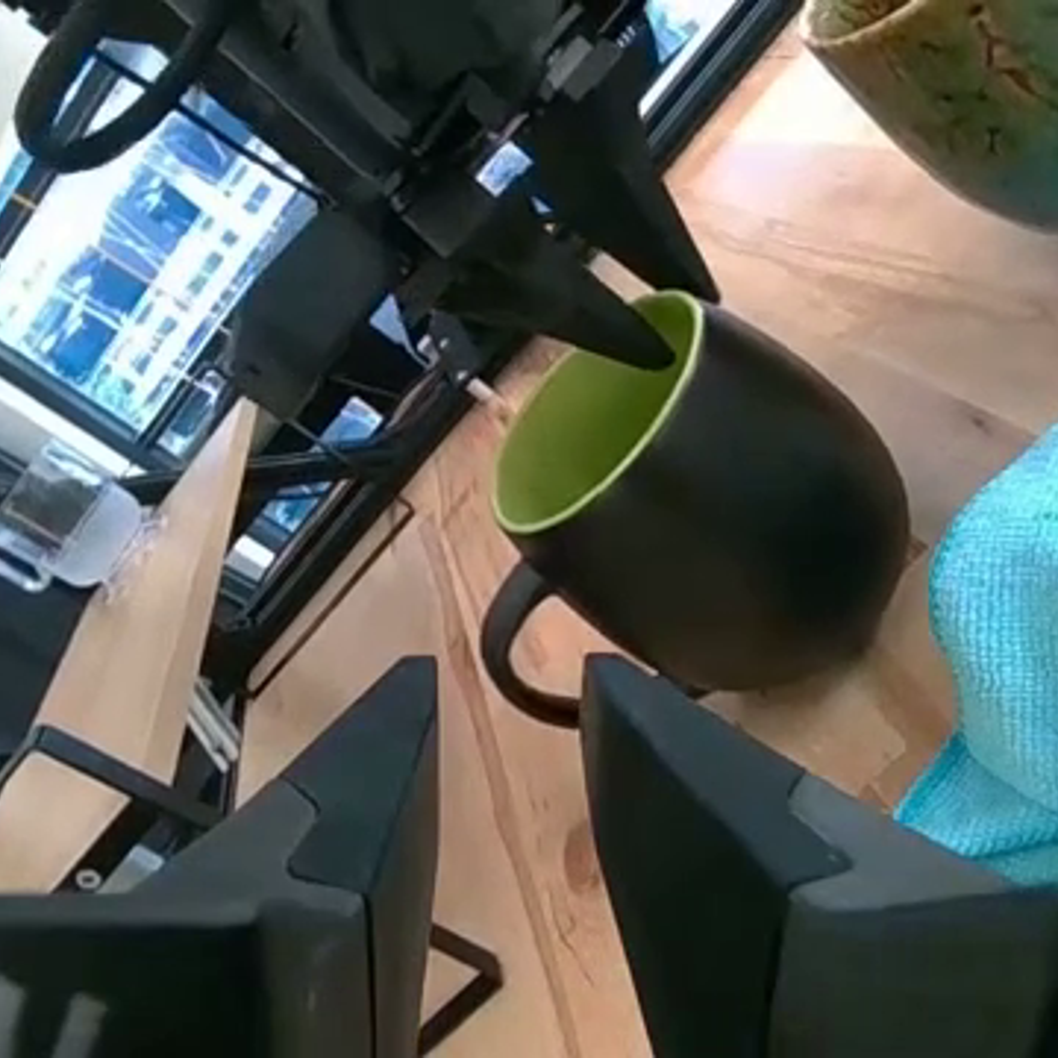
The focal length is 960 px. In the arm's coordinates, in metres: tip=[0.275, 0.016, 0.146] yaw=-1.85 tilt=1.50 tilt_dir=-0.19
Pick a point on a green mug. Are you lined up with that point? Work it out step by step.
Green mug: at (742, 506)
Spot straight below the gripper: right of the image
Offset right in the image ~ 0.012 m, after correcting for the viewing angle (in raw pixels, the point is left of the landing spot)
Offset up in the image ~ 0.142 m
Image right, in the arm's axes = (cos(yaw), sin(yaw)) = (cos(-1.85), sin(-1.85)) = (-0.276, -0.961)
Image up, in the arm's axes = (-sin(yaw), cos(yaw)) = (0.961, -0.276)
Move = offset right * image right + offset up * image up = 0.012 * (-0.276, -0.961) + 0.142 * (0.961, -0.276) = (0.133, -0.051) m
Target = tip + move = (0.275, 0.016) + (0.133, -0.051) = (0.408, -0.035) m
Length of the move = sqrt(0.133**2 + (-0.051)**2) = 0.142 m
Lined up (within 0.02 m)? 0.142 >= 0.02, so no
